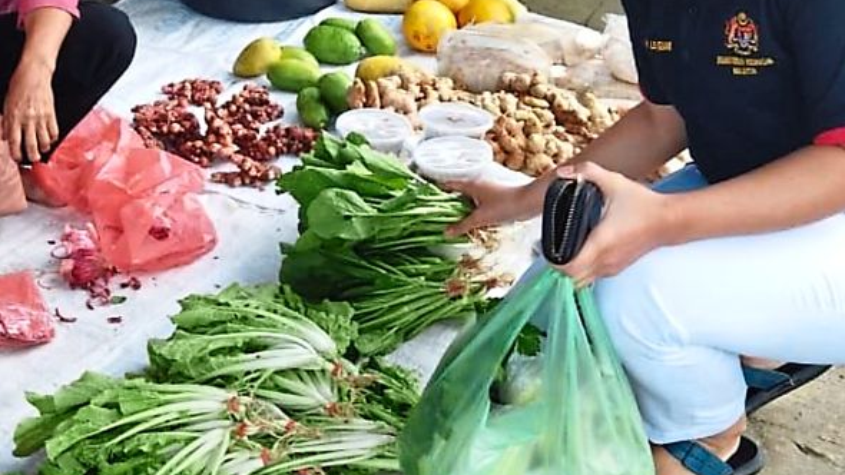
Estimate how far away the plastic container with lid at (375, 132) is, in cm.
357.6
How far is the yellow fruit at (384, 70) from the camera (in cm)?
390.2
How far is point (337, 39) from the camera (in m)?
4.023
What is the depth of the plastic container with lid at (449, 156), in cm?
341.2
